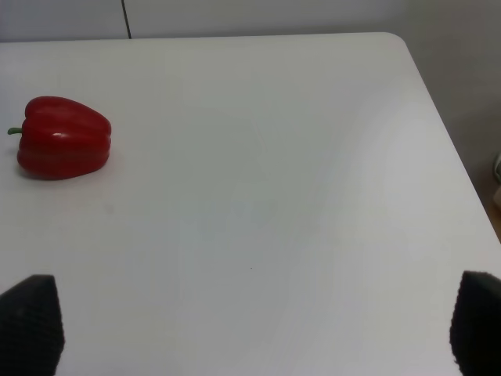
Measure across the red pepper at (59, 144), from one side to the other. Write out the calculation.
Real size ≈ 8.0 cm
Edge pixels: (59, 97), (59, 178)
Apparent size = 178 - 97 = 81 px
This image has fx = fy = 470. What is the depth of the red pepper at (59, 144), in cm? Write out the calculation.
Depth = focal length × real size / apparent size = 470 × 8.0 / 81 = 46.4 cm
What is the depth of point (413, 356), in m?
0.375
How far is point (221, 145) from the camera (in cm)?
53.4
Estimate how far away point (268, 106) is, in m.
0.576
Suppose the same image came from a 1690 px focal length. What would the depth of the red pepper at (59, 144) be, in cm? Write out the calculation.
Depth = focal length × real size / apparent size = 1690 × 8.0 / 81 = 166.9 cm
